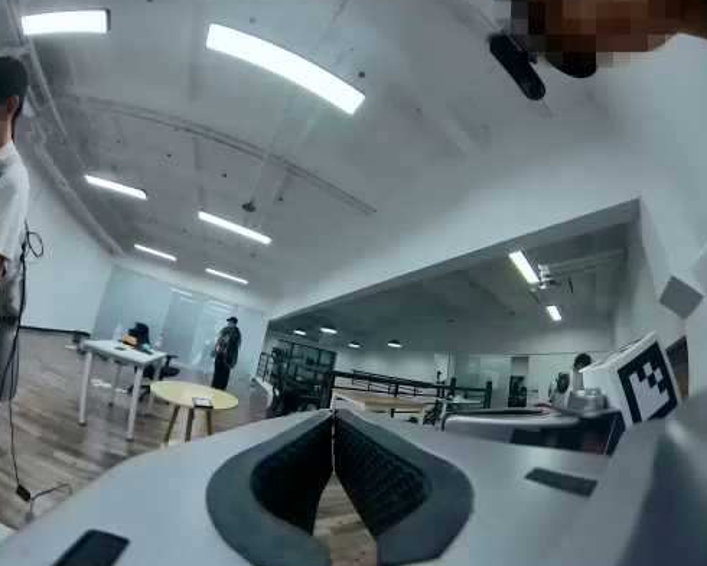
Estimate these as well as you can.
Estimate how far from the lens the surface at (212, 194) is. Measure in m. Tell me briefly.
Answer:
It's 3.66 meters away.
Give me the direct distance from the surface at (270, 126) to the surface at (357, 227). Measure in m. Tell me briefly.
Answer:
About 2.00 meters apart.
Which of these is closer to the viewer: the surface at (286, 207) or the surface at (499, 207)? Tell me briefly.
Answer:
I'd say the surface at (499, 207).
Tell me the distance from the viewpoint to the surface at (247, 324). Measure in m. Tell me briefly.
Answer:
Looks like 6.64 meters.
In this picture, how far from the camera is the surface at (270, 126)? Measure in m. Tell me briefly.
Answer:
Estimated at 2.21 meters.
